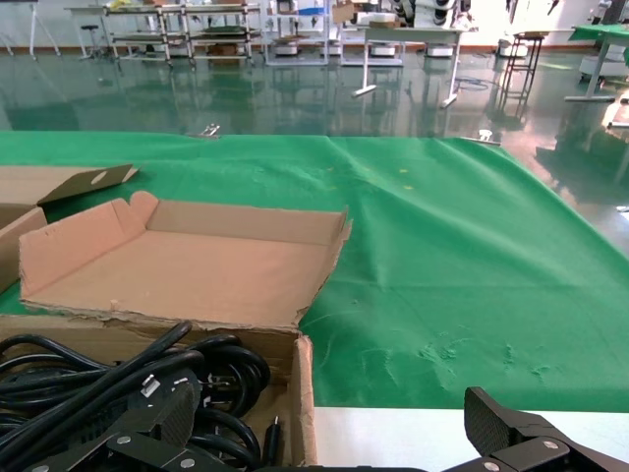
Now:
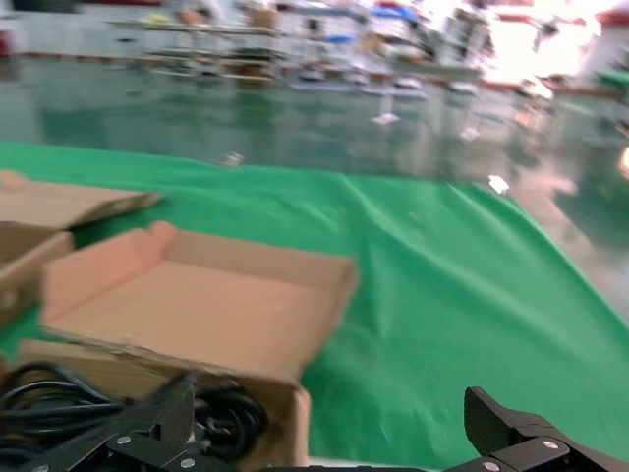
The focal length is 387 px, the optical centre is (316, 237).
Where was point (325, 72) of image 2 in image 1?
[300, 46]
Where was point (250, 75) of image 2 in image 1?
[223, 55]
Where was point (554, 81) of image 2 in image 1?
[531, 39]
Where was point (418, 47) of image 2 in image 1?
[393, 12]
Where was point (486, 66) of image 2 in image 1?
[464, 28]
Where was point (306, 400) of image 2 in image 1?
[307, 345]
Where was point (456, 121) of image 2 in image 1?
[436, 87]
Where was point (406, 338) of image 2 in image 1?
[405, 285]
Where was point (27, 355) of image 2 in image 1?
[9, 330]
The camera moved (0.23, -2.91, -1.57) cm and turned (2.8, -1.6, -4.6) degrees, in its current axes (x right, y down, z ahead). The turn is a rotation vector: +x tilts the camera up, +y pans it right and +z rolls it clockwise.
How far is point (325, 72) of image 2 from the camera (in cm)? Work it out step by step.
In image 1: (300, 46)
Lens distortion: small
Corrected for the turn = (300, 46) rotated by (-2.8, 1.6, 4.6) degrees = (325, 69)
Parallax in y = 69 - 72 = -3 px, too small to triangulate
Depth ≈ 437.0 cm
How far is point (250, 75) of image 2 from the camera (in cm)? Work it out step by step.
In image 1: (223, 55)
Lens distortion: small
Corrected for the turn = (223, 55) rotated by (-2.8, 1.6, 4.6) degrees = (250, 72)
Parallax in y = 72 - 75 = -3 px, too small to triangulate
Depth ≈ 455.0 cm
